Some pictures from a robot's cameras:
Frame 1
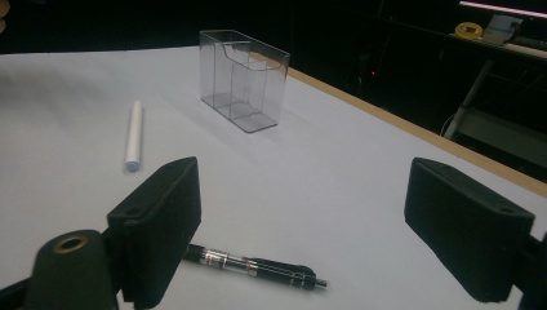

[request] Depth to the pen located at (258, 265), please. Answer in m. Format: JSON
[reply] {"value_m": 0.202}
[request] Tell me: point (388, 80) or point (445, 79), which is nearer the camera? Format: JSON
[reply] {"value": "point (445, 79)"}
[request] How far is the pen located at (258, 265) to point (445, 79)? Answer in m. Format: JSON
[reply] {"value_m": 1.804}
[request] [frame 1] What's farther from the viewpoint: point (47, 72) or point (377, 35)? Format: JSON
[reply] {"value": "point (377, 35)"}
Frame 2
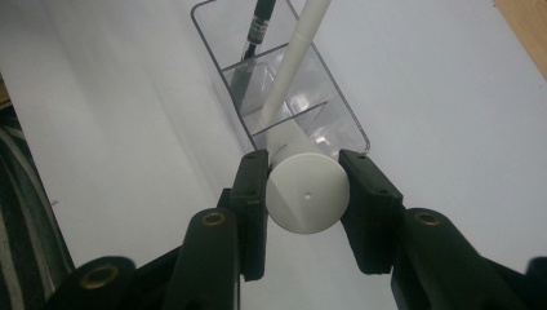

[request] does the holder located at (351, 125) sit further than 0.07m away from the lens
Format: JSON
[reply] {"value": true}
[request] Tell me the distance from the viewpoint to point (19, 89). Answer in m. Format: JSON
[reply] {"value_m": 0.249}
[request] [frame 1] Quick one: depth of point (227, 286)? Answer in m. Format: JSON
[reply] {"value_m": 0.194}
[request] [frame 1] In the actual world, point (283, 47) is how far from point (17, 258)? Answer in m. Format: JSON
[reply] {"value_m": 1.617}
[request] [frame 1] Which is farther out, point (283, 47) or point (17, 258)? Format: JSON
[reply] {"value": "point (283, 47)"}
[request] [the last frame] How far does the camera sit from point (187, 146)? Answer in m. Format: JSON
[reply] {"value_m": 0.254}
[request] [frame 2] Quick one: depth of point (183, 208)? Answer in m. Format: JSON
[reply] {"value_m": 0.243}
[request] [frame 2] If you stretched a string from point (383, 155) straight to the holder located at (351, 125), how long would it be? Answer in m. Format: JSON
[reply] {"value_m": 0.119}
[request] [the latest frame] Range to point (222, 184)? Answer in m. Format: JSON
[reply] {"value_m": 0.251}
